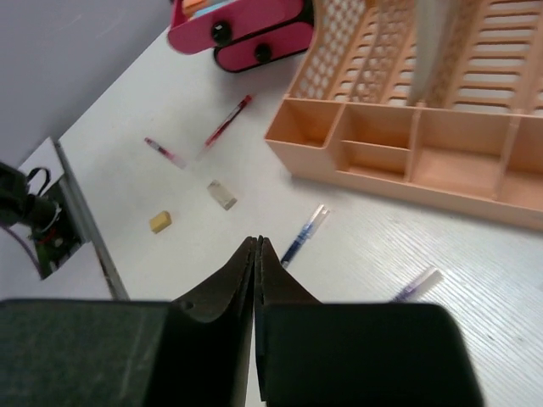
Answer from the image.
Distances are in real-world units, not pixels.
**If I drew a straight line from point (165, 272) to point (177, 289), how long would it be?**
Around 1.5 inches.

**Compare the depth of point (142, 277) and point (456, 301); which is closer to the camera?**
Point (456, 301).

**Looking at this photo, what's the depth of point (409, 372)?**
About 1.2 inches from the camera.

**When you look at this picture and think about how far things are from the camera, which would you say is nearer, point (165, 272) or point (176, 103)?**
I'd say point (165, 272).

